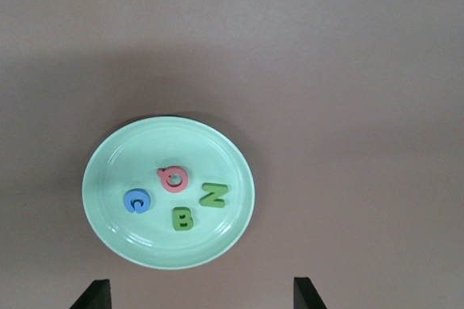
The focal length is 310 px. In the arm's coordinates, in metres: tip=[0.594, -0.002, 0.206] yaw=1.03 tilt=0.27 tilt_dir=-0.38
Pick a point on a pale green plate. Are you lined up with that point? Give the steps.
Pale green plate: at (196, 141)
Where the gripper would land: (203, 153)
Gap right in the picture: about -0.007 m
Gap up in the picture: about 0.016 m
Picture right, in the arm's axes = (cos(yaw), sin(yaw)) = (cos(1.03), sin(1.03)) = (0.515, 0.857)
Picture up, in the arm's axes = (-sin(yaw), cos(yaw)) = (-0.857, 0.515)
Move = gap right * picture right + gap up * picture up = -0.007 * (0.515, 0.857) + 0.016 * (-0.857, 0.515) = (-0.017, 0.002) m
Target = tip + move = (0.594, -0.002) + (-0.017, 0.002) = (0.577, 0.000) m
Distance to move = sqrt((-0.017)^2 + 0.002^2) = 0.017 m
Lined up (within 0.02 m)? 0.017 < 0.02, so yes
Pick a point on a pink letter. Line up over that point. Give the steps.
Pink letter: at (173, 179)
Where the gripper would land: (203, 153)
Gap right in the picture: about -0.037 m
Gap up in the picture: about -0.032 m
Picture right, in the arm's axes = (cos(yaw), sin(yaw)) = (cos(1.03), sin(1.03)) = (0.515, 0.857)
Picture up, in the arm's axes = (-sin(yaw), cos(yaw)) = (-0.857, 0.515)
Move = gap right * picture right + gap up * picture up = -0.037 * (0.515, 0.857) + (-0.032) * (-0.857, 0.515) = (0.008, -0.048) m
Target = tip + move = (0.594, -0.002) + (0.008, -0.048) = (0.602, -0.050) m
Distance to move = sqrt(0.008^2 + (-0.048)^2) = 0.049 m
Already lined up (within 0.02 m)? 0.049 >= 0.02, so no
